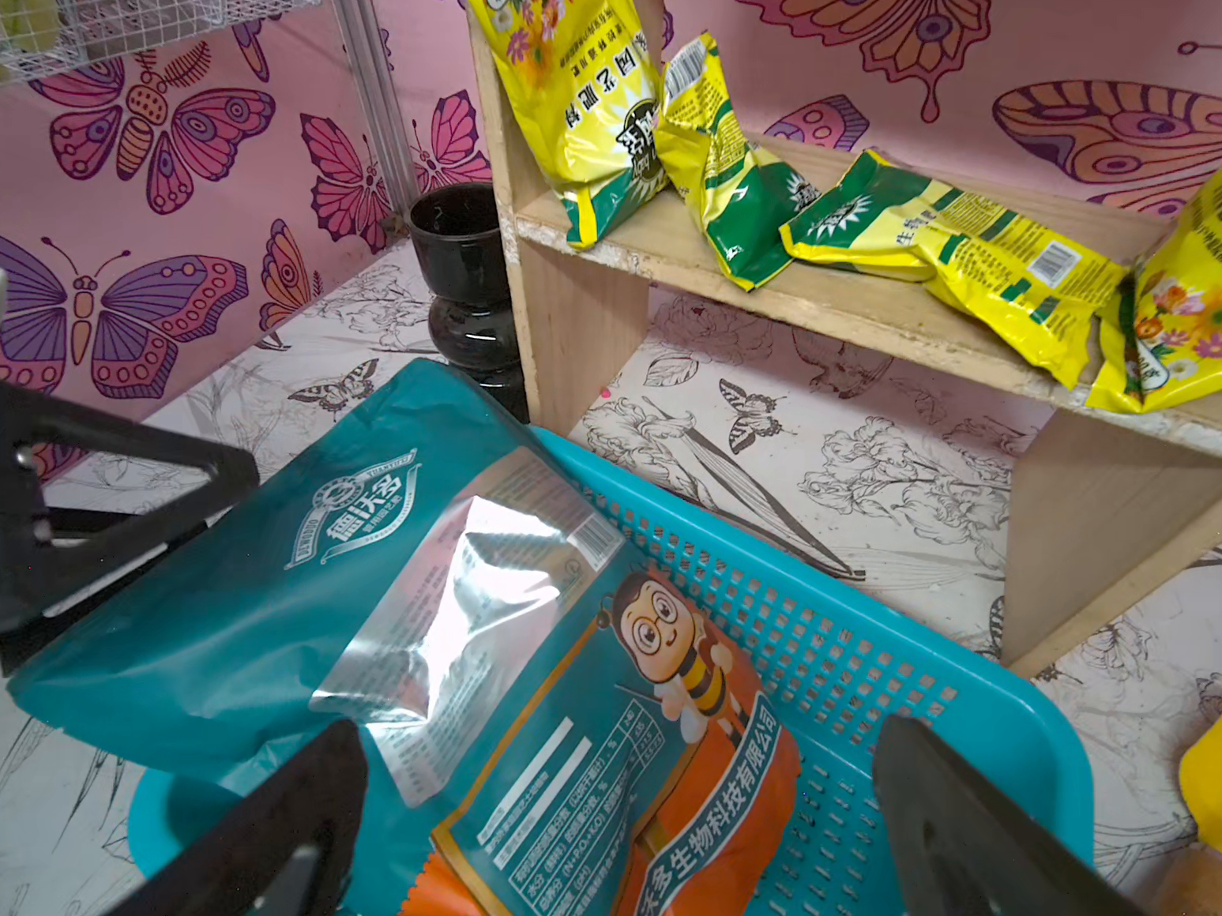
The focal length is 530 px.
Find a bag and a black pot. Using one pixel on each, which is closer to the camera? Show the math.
Bag: at (566, 37), depth ≈ 25.8 cm
Black pot: at (450, 218), depth ≈ 42.5 cm
Comparison: 25.8 < 42.5
Closer to the camera: bag
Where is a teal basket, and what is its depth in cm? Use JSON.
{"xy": [851, 666], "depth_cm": 28.8}
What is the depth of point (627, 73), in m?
0.28
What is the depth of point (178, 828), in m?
0.21
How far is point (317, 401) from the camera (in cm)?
53.3
